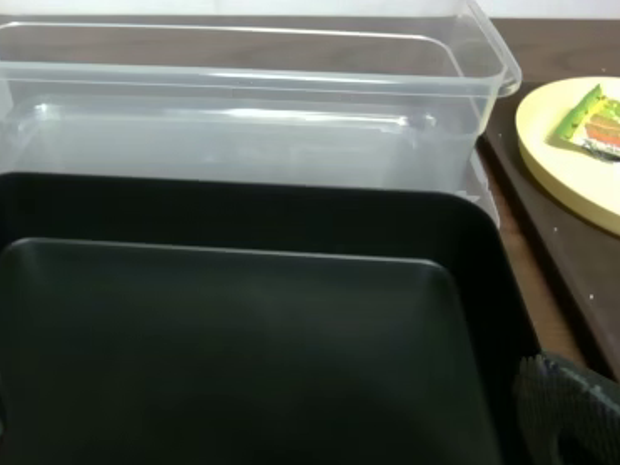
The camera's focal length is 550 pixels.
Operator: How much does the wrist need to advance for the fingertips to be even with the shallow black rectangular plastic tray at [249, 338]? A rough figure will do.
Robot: 13 cm
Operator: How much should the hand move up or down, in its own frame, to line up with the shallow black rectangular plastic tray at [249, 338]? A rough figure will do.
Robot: down 10 cm
